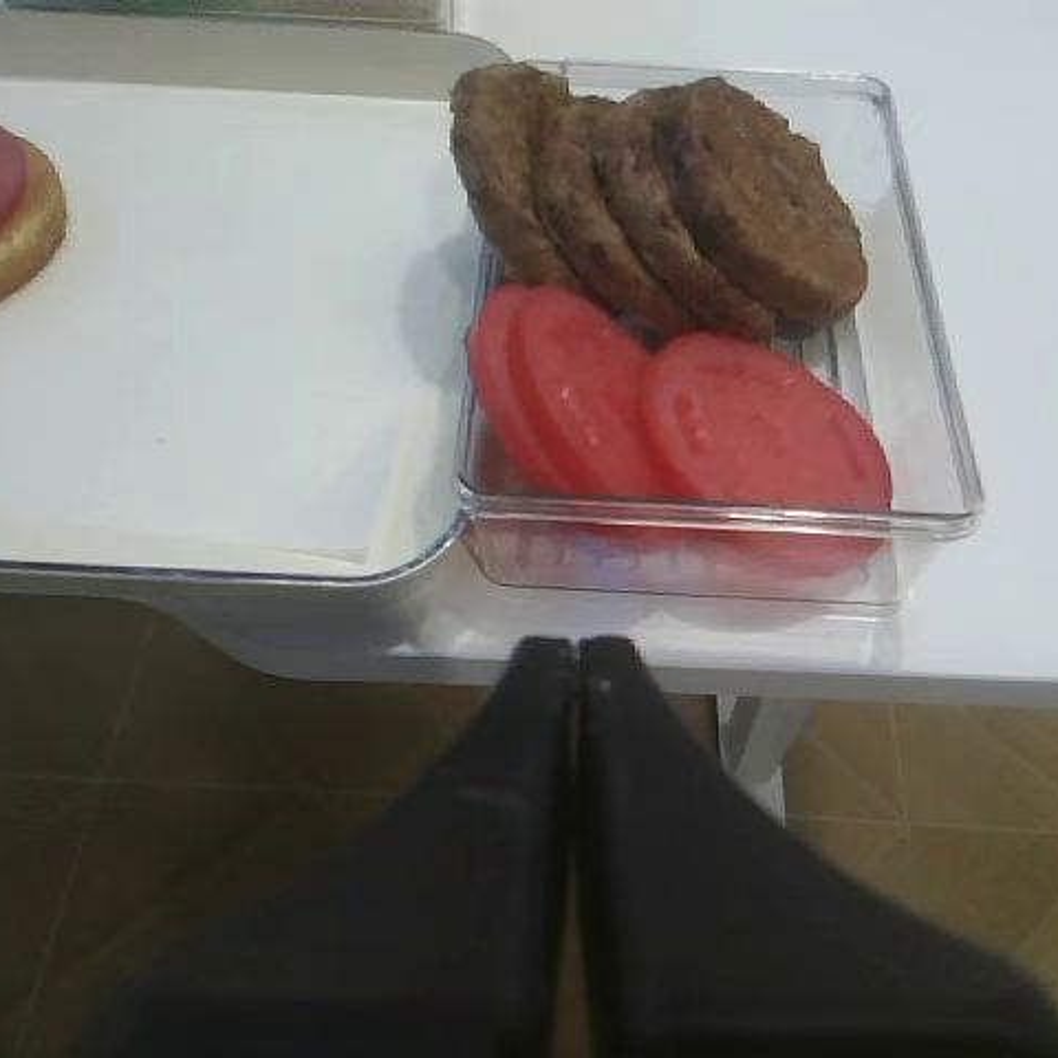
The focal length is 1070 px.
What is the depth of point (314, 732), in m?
1.102
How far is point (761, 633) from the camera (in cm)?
30.2
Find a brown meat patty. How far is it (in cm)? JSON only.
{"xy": [567, 192], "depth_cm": 31.7}
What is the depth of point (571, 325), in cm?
30.3
